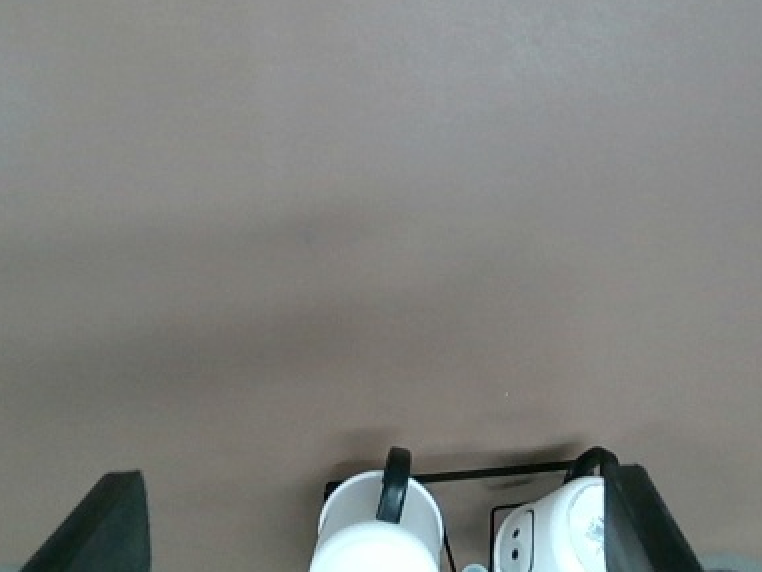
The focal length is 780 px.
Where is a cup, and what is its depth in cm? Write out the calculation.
Position in the image: (373, 571)
Opposite edges: (316, 545), (438, 554)
Size in the image = sqrt((438 - 316)**2 + (554 - 545)**2) = 122 px
Actual size ~ 8.1 cm
Distance from the camera = focal length * actual size / size in the image = 780 * 8.1 / 122 = 51.8 cm
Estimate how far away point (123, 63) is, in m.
0.604
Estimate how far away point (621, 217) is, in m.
0.625
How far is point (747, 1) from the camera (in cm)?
60.4
